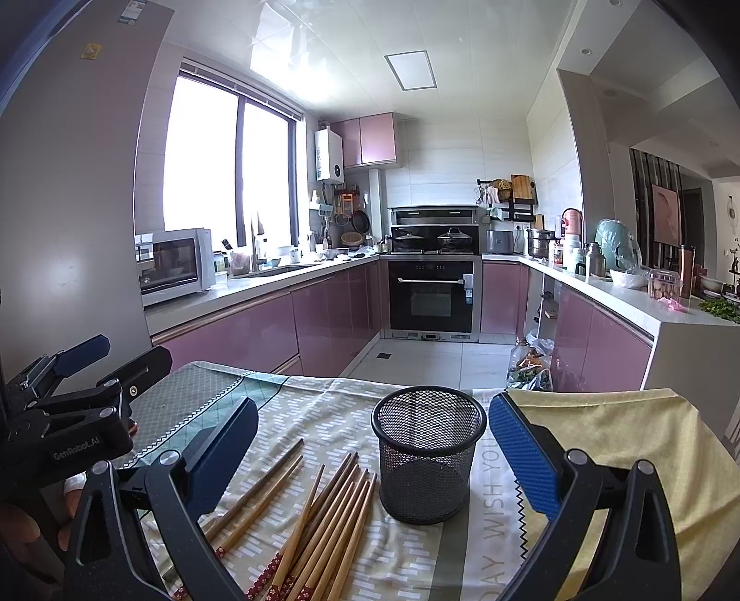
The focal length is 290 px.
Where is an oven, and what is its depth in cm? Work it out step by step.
Pixel: (433, 297)
Endpoints: (386, 296), (480, 298)
Size in the image = sqrt((480 - 386)^2 + (298 - 296)^2) = 94 px
Actual size: about 84.4 cm
Distance = focal length * actual size / size in the image = 290 * 84.4 / 94 = 260.4 cm
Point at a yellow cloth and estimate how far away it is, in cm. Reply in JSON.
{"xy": [600, 416], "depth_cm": 28.4}
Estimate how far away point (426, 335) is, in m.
2.606
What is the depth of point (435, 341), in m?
2.586
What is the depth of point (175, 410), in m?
0.363
